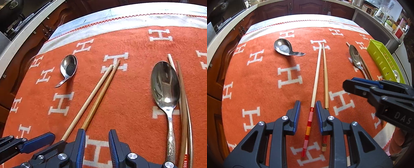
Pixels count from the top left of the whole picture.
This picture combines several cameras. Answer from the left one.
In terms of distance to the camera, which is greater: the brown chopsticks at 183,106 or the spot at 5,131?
spot at 5,131
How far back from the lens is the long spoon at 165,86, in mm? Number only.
137
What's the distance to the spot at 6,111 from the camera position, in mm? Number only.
314
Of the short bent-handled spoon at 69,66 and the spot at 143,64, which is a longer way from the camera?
short bent-handled spoon at 69,66
